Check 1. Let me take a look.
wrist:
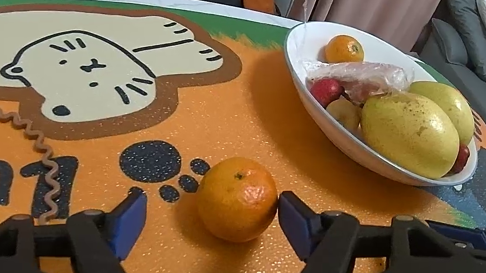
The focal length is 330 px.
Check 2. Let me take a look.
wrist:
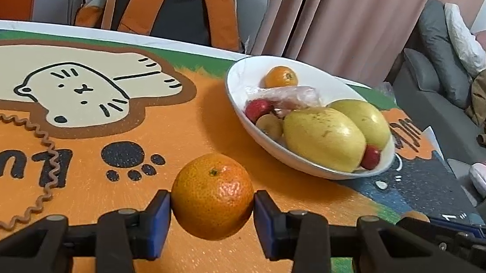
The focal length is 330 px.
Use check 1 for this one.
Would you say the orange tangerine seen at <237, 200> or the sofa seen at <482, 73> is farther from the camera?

the sofa

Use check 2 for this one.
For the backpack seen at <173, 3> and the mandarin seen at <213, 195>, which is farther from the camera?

the backpack

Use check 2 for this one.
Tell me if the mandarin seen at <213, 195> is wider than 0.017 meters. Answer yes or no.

yes

